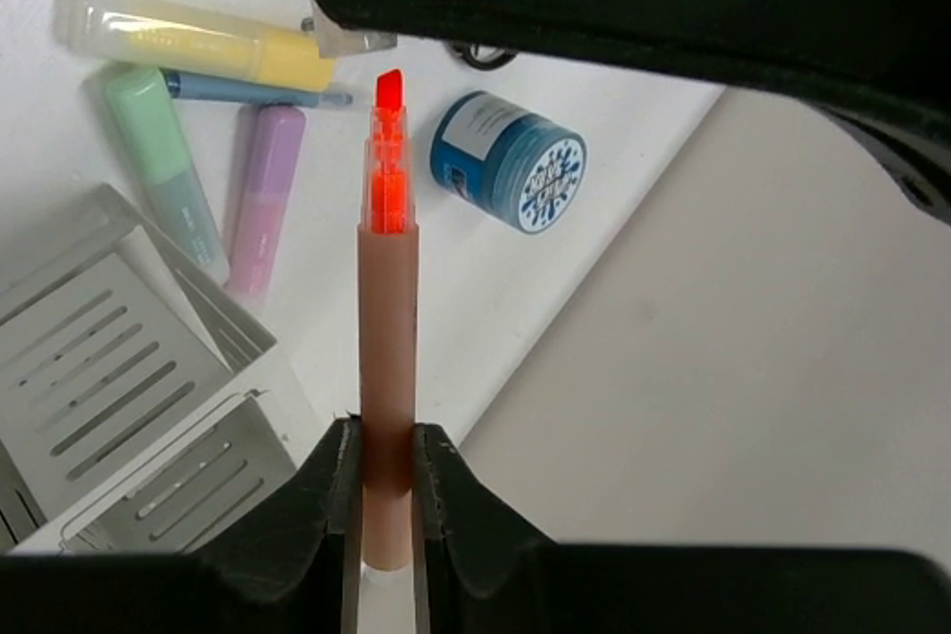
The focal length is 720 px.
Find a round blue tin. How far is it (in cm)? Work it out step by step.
Location: (507, 164)
Opposite edges: (437, 126), (574, 195)
Apparent size = sqrt((574 - 437)**2 + (195 - 126)**2) = 153 px
Real size ~ 9.3 cm
Distance from the camera = focal length * real size / apparent size = 720 * 9.3 / 153 = 43.8 cm
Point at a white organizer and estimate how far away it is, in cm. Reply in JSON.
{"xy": [81, 376], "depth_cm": 25.4}
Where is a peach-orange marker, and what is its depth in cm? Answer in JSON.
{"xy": [388, 330], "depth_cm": 13.1}
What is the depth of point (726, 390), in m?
0.607
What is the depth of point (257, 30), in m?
0.301
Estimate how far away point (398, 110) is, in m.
0.118
